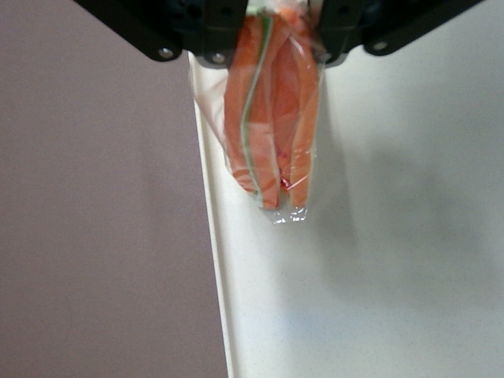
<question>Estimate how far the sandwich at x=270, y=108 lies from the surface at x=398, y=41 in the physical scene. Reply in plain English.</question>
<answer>Roughly 5.0 cm.</answer>
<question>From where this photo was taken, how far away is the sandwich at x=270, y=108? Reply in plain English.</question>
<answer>Depth: 12.4 cm.</answer>
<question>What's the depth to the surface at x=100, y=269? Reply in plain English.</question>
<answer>That's 20.9 cm.</answer>
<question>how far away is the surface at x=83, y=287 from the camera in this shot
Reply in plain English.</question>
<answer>Approximately 20.8 cm.</answer>
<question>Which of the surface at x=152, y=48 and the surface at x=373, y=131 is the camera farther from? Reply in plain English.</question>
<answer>Probably the surface at x=373, y=131.</answer>
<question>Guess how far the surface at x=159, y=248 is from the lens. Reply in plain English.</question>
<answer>Close to 20.6 cm.</answer>
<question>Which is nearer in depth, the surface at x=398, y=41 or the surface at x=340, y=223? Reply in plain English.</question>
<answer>Going with the surface at x=398, y=41.</answer>
